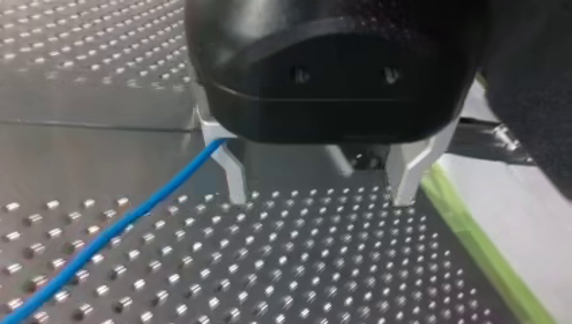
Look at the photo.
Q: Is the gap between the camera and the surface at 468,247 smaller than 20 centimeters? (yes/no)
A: No
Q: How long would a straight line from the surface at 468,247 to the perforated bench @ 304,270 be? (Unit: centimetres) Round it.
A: That's roughly 20 centimeters.
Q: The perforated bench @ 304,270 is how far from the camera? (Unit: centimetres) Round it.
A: I'd say 30 centimeters.
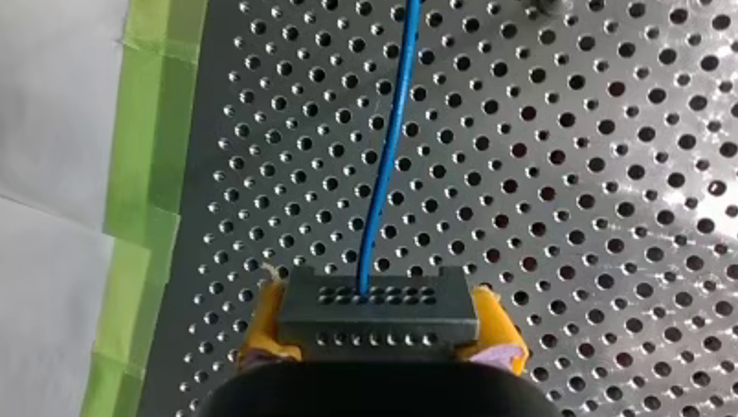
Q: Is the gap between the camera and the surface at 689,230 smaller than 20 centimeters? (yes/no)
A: No
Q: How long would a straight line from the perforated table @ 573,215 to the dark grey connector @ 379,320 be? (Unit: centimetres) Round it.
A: That's roughly 21 centimeters.
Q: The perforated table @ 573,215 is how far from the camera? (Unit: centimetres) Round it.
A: I'd say 30 centimeters.
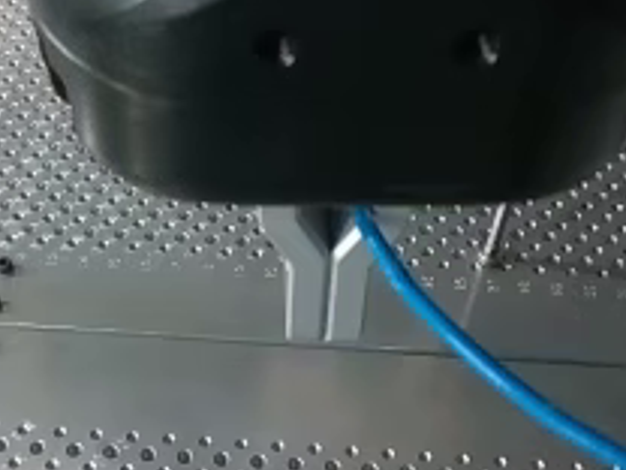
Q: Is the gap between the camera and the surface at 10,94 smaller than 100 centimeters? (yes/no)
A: Yes
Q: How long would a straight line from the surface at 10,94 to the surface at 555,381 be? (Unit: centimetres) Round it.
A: That's roughly 44 centimeters.
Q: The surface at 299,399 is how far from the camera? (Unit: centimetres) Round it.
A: I'd say 51 centimeters.
